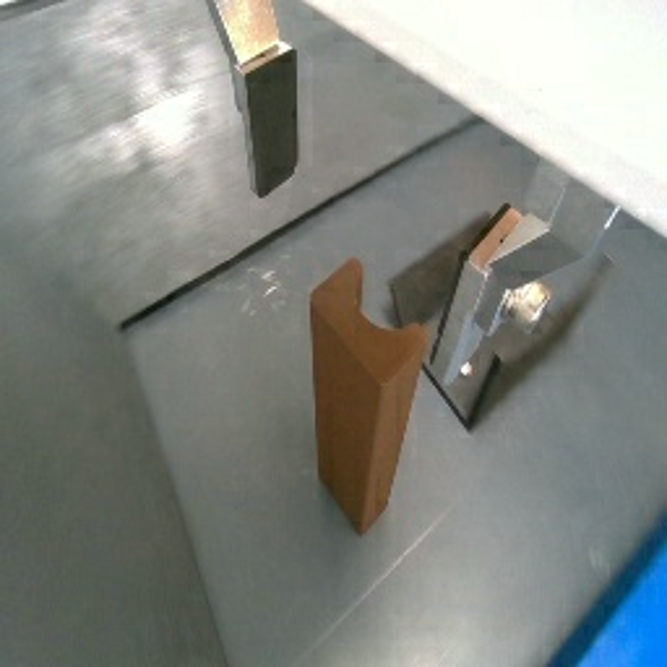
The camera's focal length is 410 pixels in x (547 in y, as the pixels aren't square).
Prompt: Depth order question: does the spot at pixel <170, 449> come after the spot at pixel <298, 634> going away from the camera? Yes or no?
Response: Yes.

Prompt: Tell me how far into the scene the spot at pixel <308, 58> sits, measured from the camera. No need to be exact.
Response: Approx. 409 mm.

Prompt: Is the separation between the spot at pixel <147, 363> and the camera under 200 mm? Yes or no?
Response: No.

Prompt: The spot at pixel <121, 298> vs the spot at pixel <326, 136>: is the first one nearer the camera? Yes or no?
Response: Yes.

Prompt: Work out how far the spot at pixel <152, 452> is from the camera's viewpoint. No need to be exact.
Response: Approx. 297 mm.

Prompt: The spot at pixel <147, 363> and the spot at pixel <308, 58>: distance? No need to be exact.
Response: Approx. 272 mm.

